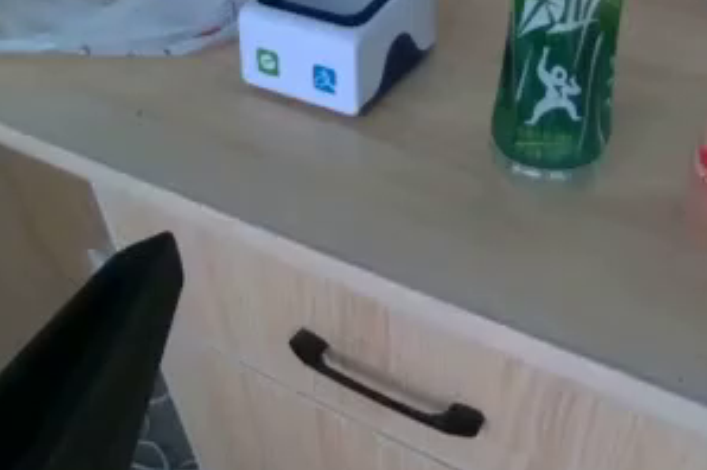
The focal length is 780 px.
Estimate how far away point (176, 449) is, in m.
1.49
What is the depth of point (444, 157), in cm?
49.7
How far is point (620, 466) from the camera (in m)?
0.41
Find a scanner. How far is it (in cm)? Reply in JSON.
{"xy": [340, 22], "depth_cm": 49.1}
